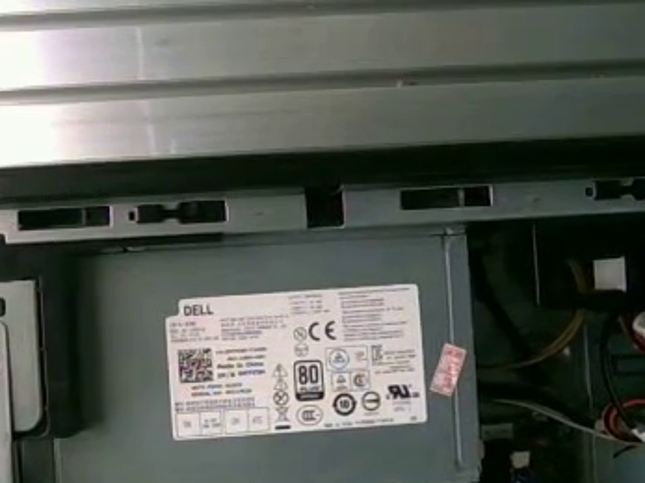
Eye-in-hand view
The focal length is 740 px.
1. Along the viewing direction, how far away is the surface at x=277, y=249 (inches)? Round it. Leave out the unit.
9
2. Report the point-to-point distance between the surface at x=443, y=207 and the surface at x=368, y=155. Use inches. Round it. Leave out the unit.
1
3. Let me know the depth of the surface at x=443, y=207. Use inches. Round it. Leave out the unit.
9
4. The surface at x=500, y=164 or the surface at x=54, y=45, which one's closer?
surface at x=500, y=164
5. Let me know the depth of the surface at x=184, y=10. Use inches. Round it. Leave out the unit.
15
